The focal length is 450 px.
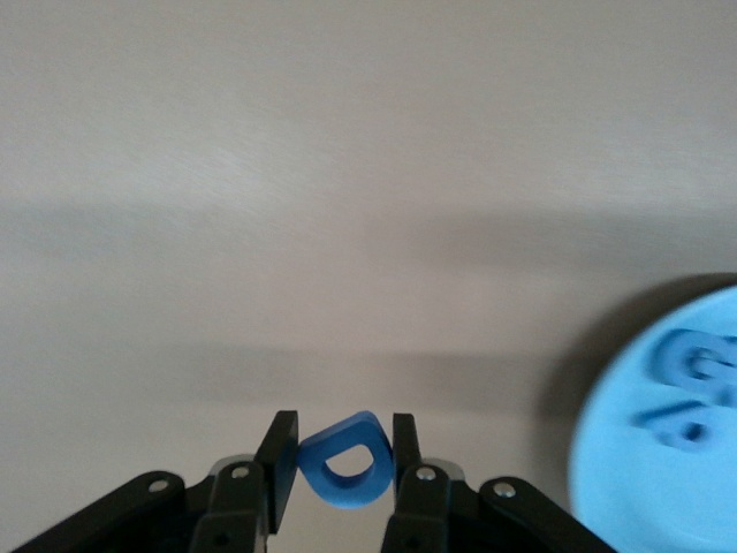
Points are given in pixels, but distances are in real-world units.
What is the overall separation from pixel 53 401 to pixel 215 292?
0.423 feet

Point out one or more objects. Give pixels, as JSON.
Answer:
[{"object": "blue plate", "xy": [622, 462]}]

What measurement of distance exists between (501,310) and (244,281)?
0.14m

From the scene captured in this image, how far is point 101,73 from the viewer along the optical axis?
0.24 meters

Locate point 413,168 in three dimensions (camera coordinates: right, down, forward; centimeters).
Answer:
(2.2, -5.9, 23.5)

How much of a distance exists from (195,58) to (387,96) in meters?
0.10

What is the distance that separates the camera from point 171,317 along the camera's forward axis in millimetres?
256

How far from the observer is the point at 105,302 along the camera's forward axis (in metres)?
0.26

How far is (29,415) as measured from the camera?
0.27m

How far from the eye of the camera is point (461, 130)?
0.758 ft

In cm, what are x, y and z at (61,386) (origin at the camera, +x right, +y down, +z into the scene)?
(-18.9, 6.4, 27.0)

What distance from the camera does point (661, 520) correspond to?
24.5 centimetres

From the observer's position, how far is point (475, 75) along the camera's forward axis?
227 mm

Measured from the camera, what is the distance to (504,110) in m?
0.23

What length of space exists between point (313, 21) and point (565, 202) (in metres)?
0.16
